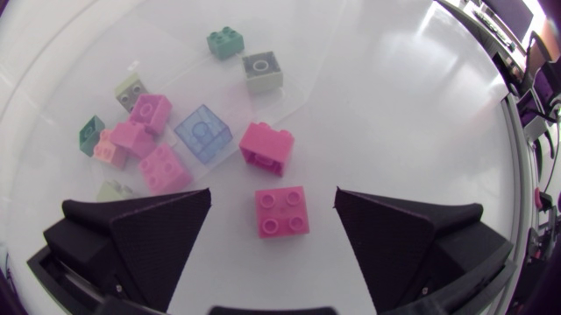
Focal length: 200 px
point <417, 126> z distance from camera (millimeters): 163
lens-to-point <379, 108> distance (millimeters): 173
more remote of point <267, 255> and point <314, 115>: point <314, 115>
closest to lens, point <283, 263> or point <412, 153>: point <283, 263>
